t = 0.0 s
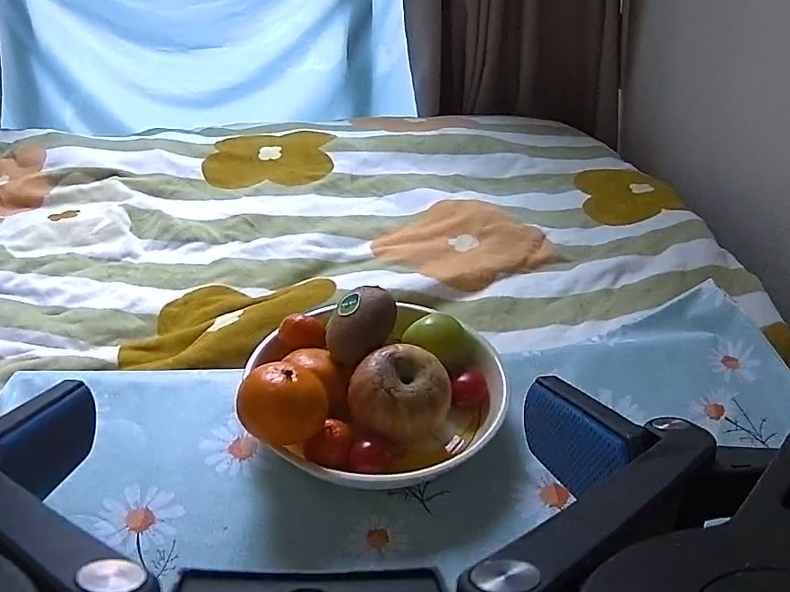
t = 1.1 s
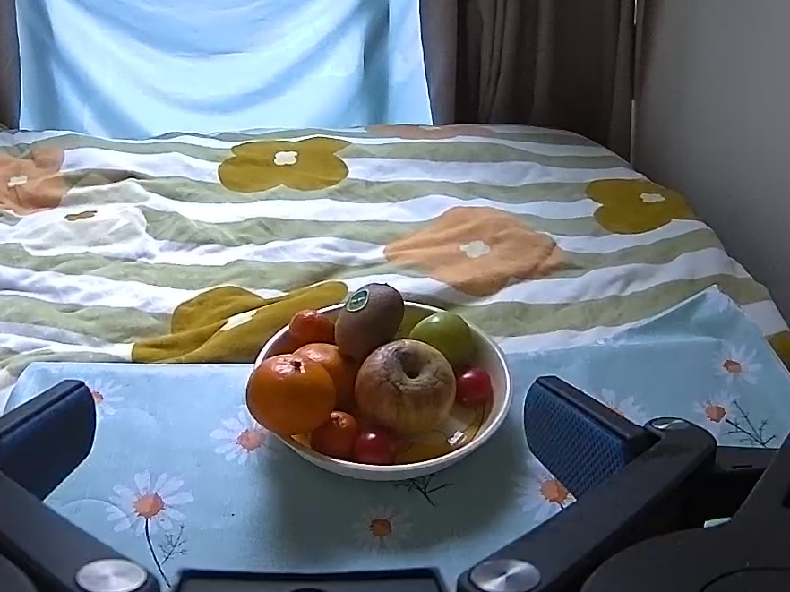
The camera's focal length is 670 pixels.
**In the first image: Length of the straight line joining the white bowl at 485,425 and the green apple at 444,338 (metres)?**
0.083 m

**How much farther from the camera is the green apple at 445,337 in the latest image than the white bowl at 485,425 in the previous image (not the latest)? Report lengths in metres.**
0.071 m

